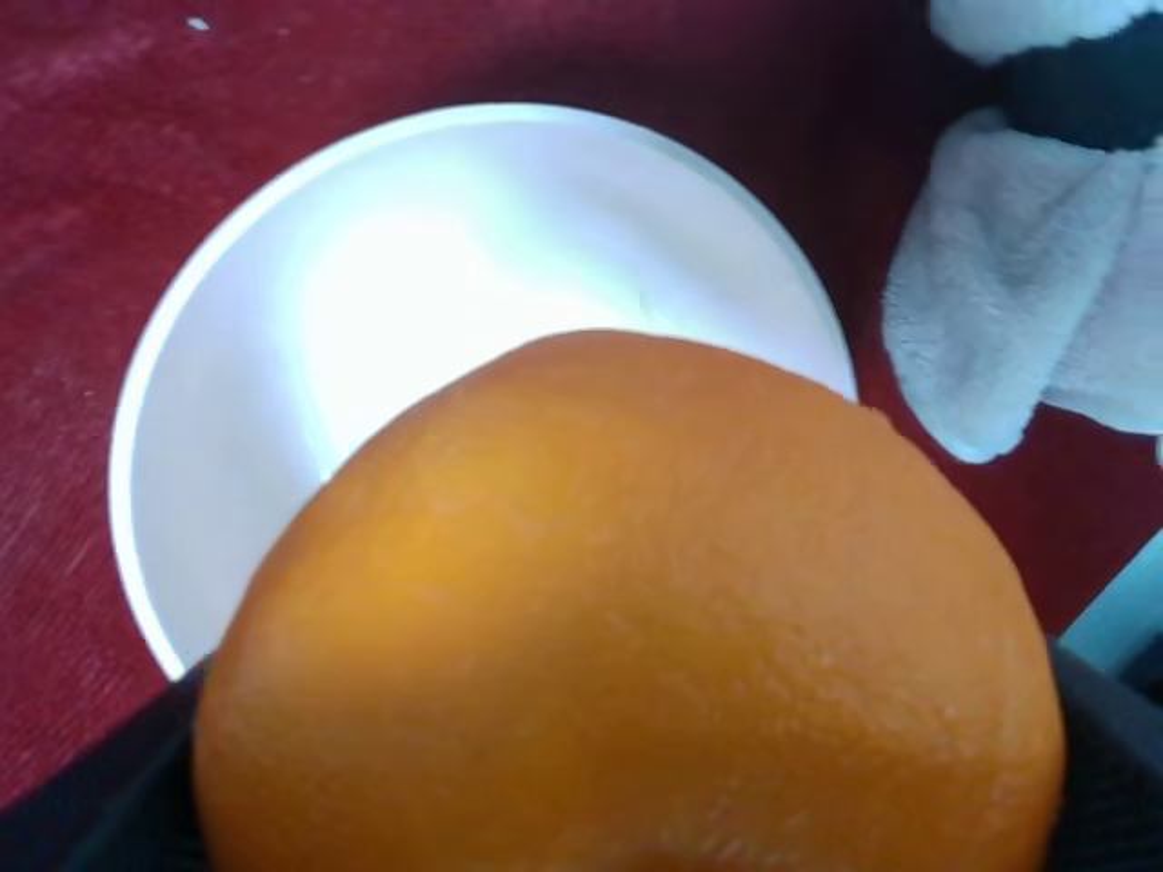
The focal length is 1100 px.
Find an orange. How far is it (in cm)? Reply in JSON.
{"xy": [640, 607], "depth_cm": 7.6}
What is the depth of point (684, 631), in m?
0.076
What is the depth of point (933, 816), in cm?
7.7
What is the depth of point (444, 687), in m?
0.076
